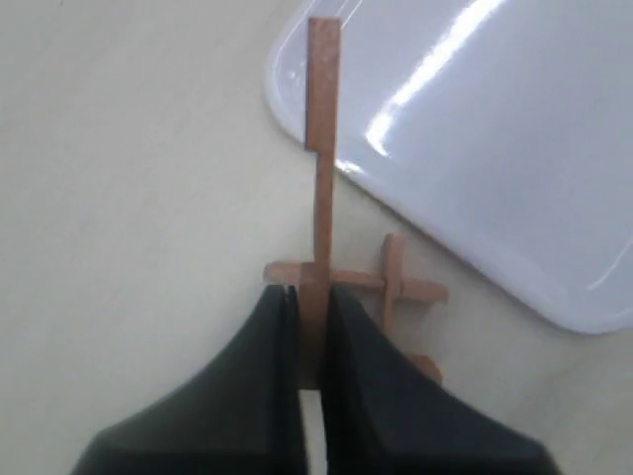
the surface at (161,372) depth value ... 22cm.
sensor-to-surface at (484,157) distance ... 21cm.
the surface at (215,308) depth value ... 22cm.
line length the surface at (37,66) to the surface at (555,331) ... 27cm.
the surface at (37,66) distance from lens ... 24cm.
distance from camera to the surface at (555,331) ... 21cm.
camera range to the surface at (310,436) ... 22cm.
